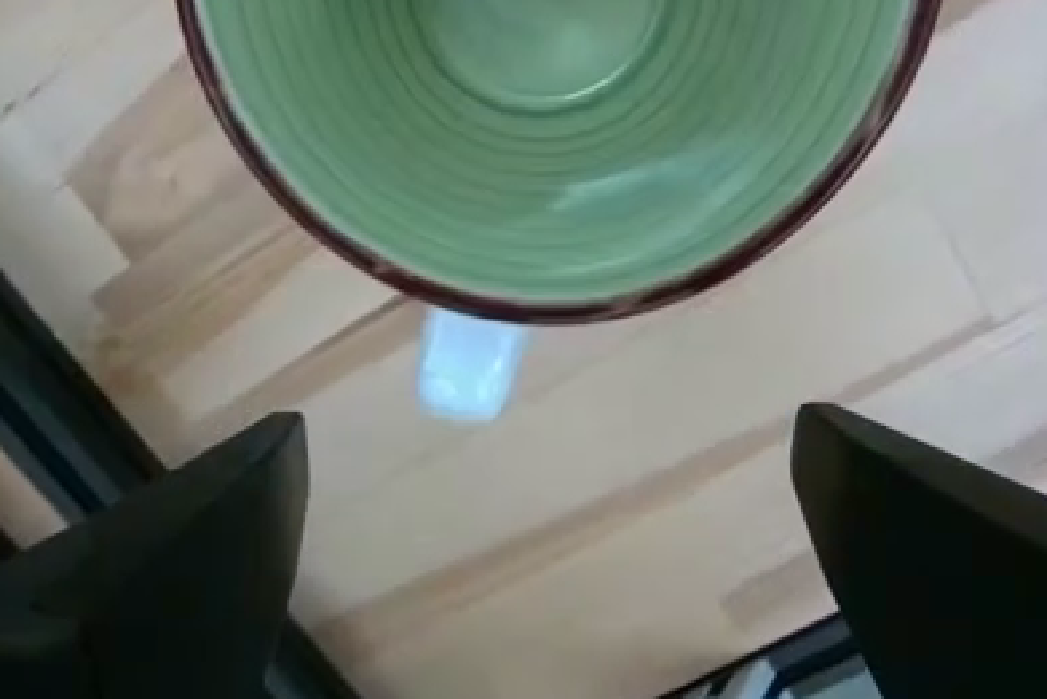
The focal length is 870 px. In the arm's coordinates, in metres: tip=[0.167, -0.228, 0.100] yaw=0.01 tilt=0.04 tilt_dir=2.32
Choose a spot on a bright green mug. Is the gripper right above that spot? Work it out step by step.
Bright green mug: pixel (552, 49)
Spot straight below the gripper: (521, 233)
Offset right in the picture ≈ 0.006 m
Offset up in the picture ≈ 0.044 m
Picture right, in the arm's axes = (cos(yaw), sin(yaw)) = (cos(0.01), sin(0.01)) = (1.000, 0.010)
Picture up, in the arm's axes = (-sin(yaw), cos(yaw)) = (-0.010, 1.000)
Move = offset right * picture right + offset up * picture up = 0.006 * (1.000, 0.010) + 0.044 * (-0.010, 1.000) = (0.006, 0.044) m
Target = tip + move = (0.167, -0.228) + (0.006, 0.044) = (0.173, -0.184) m
Distance to move = sqrt(0.006^2 + 0.044^2) = 0.044 m
Lined up (within 0.02 m)? 0.044 >= 0.02, so no
